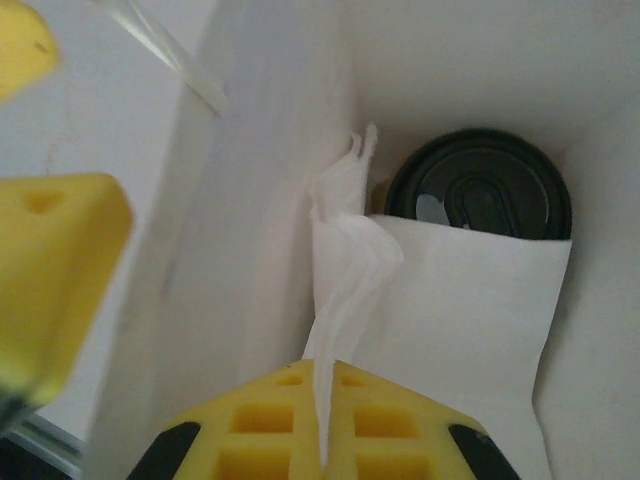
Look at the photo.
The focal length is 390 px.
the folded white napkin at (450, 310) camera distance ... 17.6 centimetres
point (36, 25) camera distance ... 10.2 centimetres
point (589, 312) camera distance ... 15.9 centimetres
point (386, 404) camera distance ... 7.1 centimetres
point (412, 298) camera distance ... 17.7 centimetres
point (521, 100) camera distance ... 16.3 centimetres
